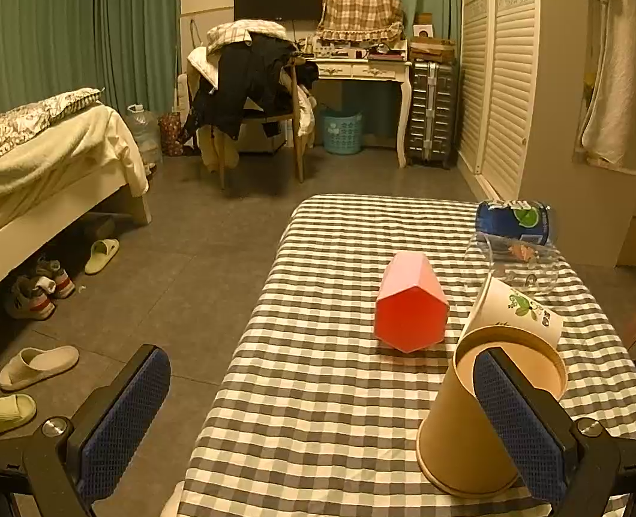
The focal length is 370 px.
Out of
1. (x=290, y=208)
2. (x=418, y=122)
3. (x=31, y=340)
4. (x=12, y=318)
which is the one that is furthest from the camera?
(x=418, y=122)

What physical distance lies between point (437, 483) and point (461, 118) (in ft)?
8.322

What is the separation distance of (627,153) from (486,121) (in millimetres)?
913

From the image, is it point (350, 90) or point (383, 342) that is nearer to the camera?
point (383, 342)

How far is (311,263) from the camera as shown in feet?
1.458

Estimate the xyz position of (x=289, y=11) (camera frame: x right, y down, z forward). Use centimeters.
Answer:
(-21.6, -183.2, 230.2)

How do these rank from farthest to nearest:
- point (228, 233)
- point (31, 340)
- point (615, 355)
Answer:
point (228, 233) > point (31, 340) > point (615, 355)

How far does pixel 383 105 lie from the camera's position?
2502mm

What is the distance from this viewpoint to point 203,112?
177.3 cm

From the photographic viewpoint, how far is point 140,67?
2.792m

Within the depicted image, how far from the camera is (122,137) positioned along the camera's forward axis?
1.369 metres

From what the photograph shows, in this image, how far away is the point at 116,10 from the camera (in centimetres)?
250.7

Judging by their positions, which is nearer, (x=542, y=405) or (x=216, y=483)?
(x=542, y=405)

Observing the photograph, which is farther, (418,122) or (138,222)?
(418,122)

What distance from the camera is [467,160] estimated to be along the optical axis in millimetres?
2159

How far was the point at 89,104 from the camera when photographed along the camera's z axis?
114.3 cm

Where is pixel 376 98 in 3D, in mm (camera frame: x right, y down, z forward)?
(426, -1161, 2490)

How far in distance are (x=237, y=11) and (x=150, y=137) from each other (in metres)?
1.198

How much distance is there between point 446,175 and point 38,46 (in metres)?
3.358

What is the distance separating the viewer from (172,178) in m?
2.241

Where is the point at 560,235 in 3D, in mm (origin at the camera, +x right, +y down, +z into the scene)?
(1003, -87, 1293)

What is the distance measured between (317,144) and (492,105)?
1.412m

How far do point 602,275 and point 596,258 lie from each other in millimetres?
91
